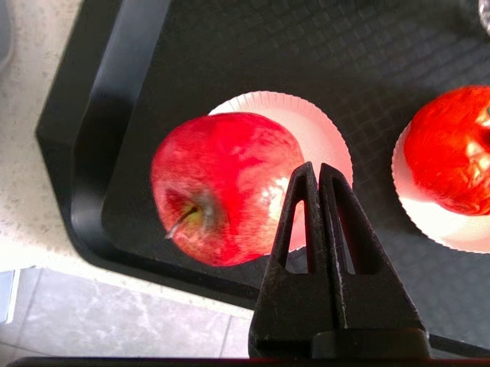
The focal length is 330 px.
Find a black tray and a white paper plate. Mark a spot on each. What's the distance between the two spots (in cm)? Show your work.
Black tray: pixel (366, 57), depth ≈ 25.4 cm
White paper plate: pixel (289, 110), depth ≈ 23.6 cm
Gap in the image plane ≈ 7.5 cm
Depth gap = 25.4 − 23.6 = 1.8 cm
Distance = √(gap in the image plane² + depth gap²) = √(7.5² + 1.8²) = 7.7 cm
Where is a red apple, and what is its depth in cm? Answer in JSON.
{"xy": [227, 158], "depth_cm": 14.8}
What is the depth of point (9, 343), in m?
1.032
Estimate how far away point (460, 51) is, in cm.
25.8
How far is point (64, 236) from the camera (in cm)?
23.1
